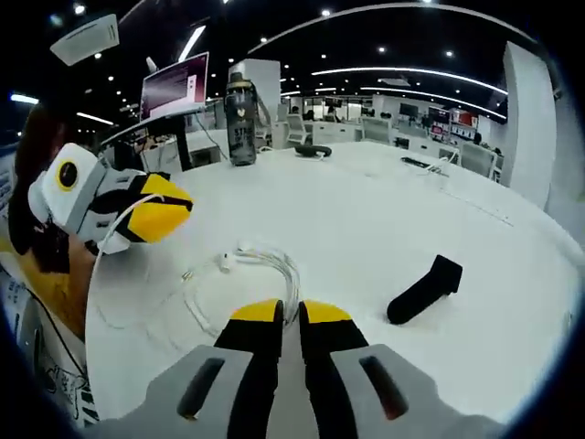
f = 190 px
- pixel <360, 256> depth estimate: 16.9 cm
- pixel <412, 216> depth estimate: 24.0 cm
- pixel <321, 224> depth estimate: 21.9 cm
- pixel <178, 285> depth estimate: 13.3 cm
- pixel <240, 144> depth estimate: 44.5 cm
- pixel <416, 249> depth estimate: 17.3 cm
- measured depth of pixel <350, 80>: 439.4 cm
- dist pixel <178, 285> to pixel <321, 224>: 16.1 cm
